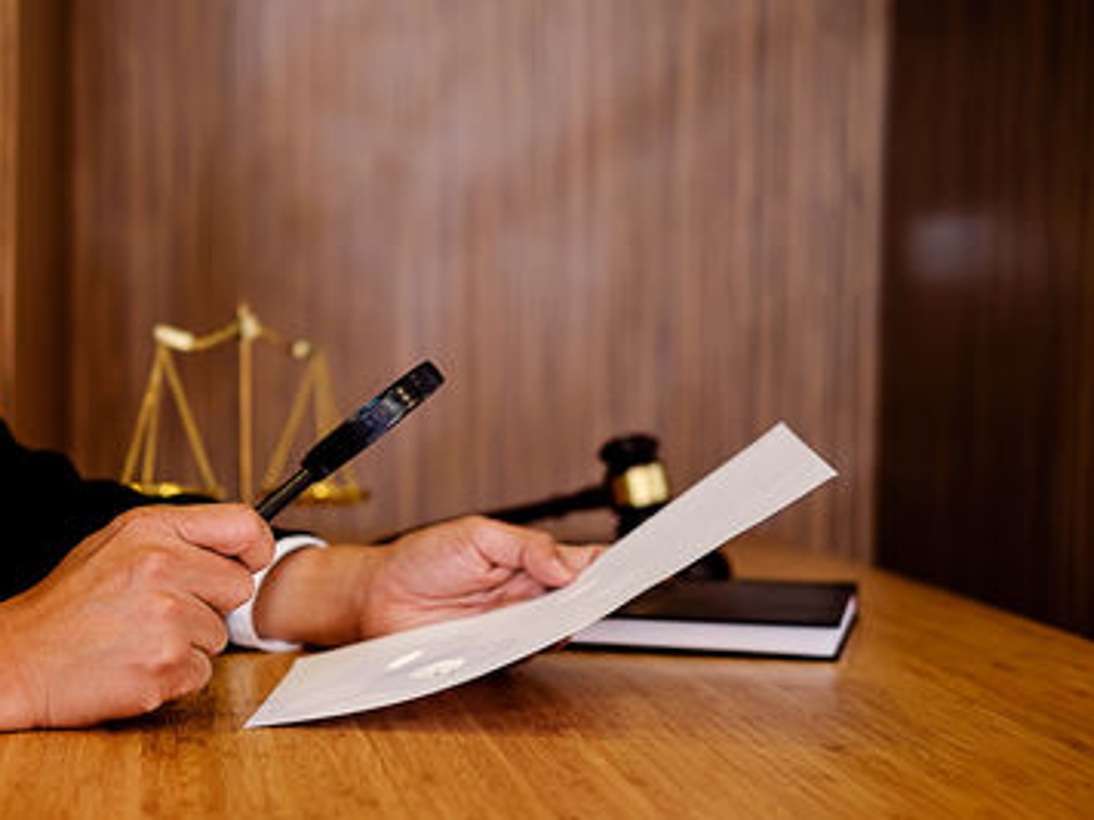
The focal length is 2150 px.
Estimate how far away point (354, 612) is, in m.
1.057
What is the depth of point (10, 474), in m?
1.186
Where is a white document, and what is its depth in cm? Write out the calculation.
Location: (554, 609)
Opposite edges: (247, 726), (825, 462)
Apparent span = √((825 − 247)² + (726 − 462)²) = 635 px
True span ≈ 26.8 cm
Distance = focal length × true span / apparent span = 2150 × 26.8 / 635 = 90.7 cm
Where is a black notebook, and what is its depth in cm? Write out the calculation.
Location: (732, 618)
Opposite edges: (576, 634), (855, 615)
Apparent span = √((855 − 576)² + (634 − 615)²) = 280 px
True span ≈ 14.1 cm
Distance = focal length × true span / apparent span = 2150 × 14.1 / 280 = 108.3 cm
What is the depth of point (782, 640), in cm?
104.9
